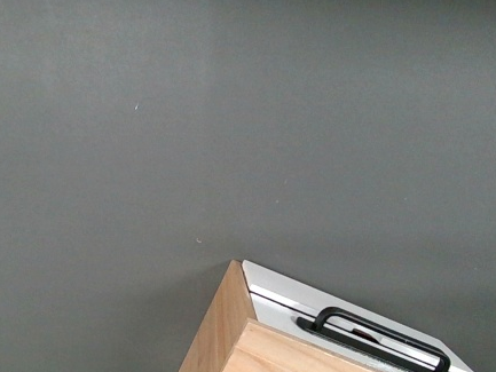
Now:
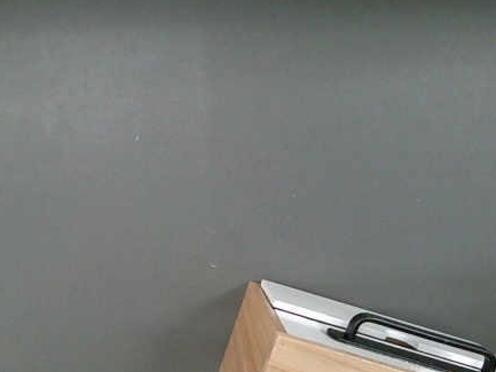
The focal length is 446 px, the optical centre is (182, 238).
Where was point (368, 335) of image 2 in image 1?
[334, 326]
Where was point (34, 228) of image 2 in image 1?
[27, 186]
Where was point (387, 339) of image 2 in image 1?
[352, 330]
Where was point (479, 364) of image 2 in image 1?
[434, 362]
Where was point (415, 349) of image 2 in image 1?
[376, 342]
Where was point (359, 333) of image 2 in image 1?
[326, 323]
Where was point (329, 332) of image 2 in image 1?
[298, 321]
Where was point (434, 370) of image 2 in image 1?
[390, 366]
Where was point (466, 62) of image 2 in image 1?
[474, 66]
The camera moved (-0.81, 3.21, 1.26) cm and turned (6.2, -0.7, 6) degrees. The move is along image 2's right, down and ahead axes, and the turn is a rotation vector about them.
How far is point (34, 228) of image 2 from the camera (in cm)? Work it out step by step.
Match in image 1: (27, 186)
Lens distortion: small
With the camera's turn undone = (27, 186) rotated by (-6.2, 0.7, -6) degrees = (32, 251)
Disparity in y = 251 - 228 = 23 px
Pixels from centre = 251 - 238 = 13 px
Depth = (focal length × move down - pixels from centre × move ahead) / disparity = (446 × 3.21 - 13 × 1.26) / 23 = (1431.66 - 16.38) / 23 = 1415.28 / 23 = 61.5 cm
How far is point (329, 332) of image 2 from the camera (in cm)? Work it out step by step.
Match in image 1: (298, 321)
Lens distortion: small
With the camera's turn undone = (298, 321) rotated by (-6.2, 0.7, -6) degrees = (318, 359)
Disparity in y = 359 - 332 = 27 px
Pixels from centre = 359 - 238 = 121 px
Depth = (focal length × move down - pixels from centre × move ahead) / disparity = (446 × 3.21 - 121 × 1.26) / 27 = (1431.66 - 152.46) / 27 = 1279.2 / 27 = 47.4 cm
